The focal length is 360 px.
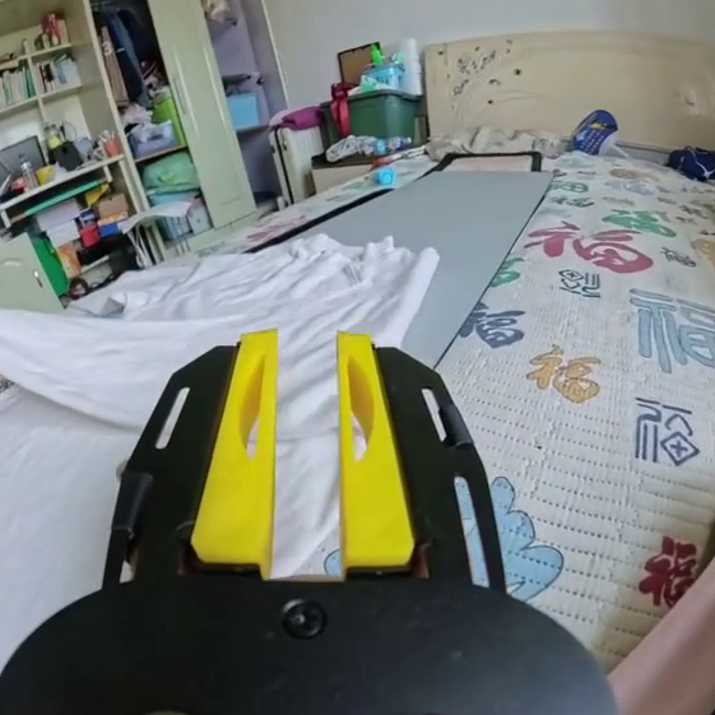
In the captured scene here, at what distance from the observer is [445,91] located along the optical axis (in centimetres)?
197.6

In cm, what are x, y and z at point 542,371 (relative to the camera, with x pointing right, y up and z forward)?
(19.9, -1.5, 36.3)

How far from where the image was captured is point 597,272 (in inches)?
20.34

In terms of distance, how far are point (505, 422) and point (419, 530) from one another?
0.936ft

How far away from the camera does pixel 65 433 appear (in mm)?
355

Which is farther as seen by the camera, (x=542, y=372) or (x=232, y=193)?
(x=232, y=193)

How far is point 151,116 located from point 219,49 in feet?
3.418

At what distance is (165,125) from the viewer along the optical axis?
2289mm

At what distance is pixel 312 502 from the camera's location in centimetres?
26.1

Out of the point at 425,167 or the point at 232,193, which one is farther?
the point at 232,193

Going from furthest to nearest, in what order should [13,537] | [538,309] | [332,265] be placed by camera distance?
1. [332,265]
2. [538,309]
3. [13,537]

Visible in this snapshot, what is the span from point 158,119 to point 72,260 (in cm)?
140.4

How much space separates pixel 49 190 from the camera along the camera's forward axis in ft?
6.165

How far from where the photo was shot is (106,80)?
1731 mm

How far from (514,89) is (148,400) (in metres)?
2.473

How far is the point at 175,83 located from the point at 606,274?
10.564 feet

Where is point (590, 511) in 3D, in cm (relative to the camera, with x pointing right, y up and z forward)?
(18.3, -11.7, 23.5)

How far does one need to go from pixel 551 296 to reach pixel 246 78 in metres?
3.646

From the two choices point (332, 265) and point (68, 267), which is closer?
point (332, 265)

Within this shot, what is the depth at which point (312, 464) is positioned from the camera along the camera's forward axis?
28.9 cm

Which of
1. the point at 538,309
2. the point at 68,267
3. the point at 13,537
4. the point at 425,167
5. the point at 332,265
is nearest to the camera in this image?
the point at 13,537

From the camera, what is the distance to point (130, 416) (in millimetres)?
357

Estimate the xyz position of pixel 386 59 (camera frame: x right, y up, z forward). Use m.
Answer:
(0.273, 2.039, 1.980)
